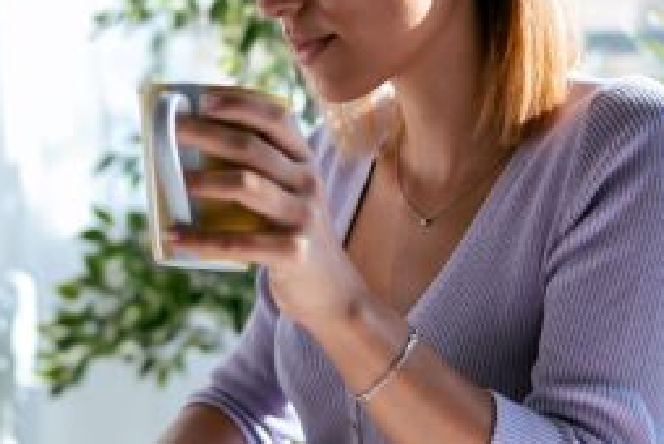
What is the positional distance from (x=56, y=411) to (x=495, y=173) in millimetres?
2070

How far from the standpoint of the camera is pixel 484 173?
5.20ft

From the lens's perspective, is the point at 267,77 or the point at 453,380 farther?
the point at 267,77

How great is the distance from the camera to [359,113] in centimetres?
177

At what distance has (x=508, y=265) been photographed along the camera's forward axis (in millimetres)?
1469

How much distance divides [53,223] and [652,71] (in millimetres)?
1163

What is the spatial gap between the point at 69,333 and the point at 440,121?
4.87 feet

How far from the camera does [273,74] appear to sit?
281cm

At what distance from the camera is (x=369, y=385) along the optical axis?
48.5 inches

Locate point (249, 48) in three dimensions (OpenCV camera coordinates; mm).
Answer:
(-124, -261, 2681)

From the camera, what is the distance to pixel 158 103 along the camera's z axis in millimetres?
1068

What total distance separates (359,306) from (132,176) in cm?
186

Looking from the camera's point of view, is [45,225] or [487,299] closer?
[487,299]

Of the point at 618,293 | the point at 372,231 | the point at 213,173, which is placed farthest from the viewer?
the point at 372,231

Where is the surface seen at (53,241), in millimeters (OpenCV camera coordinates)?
(-528, 37, 3384)

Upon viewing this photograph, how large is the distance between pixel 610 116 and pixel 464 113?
0.63 feet

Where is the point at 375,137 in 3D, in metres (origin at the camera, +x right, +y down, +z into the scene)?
(0.04, -0.08, 1.75)

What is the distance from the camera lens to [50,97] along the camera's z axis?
3375 mm

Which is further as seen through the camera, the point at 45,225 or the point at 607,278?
the point at 45,225

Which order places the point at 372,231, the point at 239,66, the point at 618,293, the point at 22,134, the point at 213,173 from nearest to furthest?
the point at 213,173
the point at 618,293
the point at 372,231
the point at 239,66
the point at 22,134

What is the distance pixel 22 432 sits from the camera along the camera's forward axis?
325 centimetres

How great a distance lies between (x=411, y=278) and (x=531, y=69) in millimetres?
210

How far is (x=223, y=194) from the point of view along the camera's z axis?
1.11 metres
